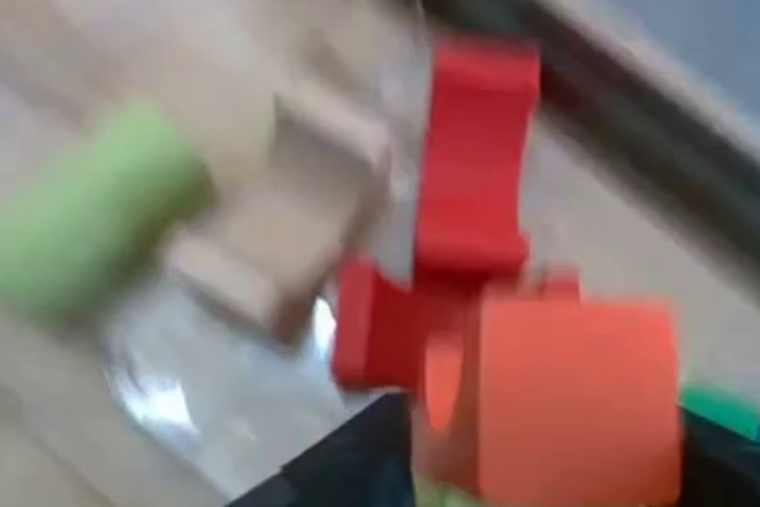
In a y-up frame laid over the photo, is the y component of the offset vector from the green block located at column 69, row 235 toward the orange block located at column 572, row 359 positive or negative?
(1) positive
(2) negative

2

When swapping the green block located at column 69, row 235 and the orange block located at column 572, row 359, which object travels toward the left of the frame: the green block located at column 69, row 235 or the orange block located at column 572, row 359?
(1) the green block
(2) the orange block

2

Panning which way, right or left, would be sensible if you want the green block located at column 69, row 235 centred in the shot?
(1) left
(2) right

1

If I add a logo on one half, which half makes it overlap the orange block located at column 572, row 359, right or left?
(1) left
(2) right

2

